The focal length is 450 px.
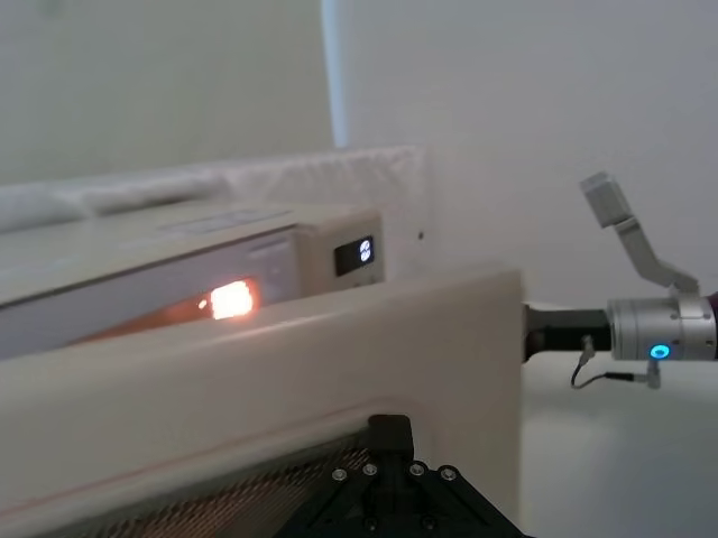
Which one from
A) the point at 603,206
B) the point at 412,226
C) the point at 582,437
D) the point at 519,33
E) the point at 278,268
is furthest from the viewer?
the point at 412,226

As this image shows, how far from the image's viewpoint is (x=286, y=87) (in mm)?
885

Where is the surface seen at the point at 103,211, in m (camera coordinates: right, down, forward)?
(-0.282, -0.063, 0.480)

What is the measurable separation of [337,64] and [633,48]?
23.15 inches

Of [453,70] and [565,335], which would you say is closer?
[565,335]

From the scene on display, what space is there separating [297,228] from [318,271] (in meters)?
0.04

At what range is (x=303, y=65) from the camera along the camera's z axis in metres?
0.92

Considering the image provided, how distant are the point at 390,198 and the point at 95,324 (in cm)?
74.8

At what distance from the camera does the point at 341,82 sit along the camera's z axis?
3.381 ft

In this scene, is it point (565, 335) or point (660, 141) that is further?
point (660, 141)

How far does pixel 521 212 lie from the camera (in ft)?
3.01

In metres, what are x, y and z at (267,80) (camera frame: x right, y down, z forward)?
(-0.181, -0.359, 0.840)

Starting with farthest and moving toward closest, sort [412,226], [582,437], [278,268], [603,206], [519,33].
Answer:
[412,226] → [519,33] → [582,437] → [603,206] → [278,268]

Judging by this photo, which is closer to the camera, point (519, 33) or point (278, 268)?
point (278, 268)

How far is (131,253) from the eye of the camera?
0.26 m

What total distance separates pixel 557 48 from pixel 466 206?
1.114ft

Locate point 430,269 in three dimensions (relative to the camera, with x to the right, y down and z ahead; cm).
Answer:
(15.7, 0.0, 104.8)

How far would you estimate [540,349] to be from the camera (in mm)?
408

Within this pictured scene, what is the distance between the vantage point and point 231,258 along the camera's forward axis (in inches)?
11.68

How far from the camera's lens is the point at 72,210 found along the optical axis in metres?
0.46

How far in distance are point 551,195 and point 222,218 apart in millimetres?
706

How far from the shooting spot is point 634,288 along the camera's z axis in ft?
2.78

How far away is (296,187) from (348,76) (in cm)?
44.1
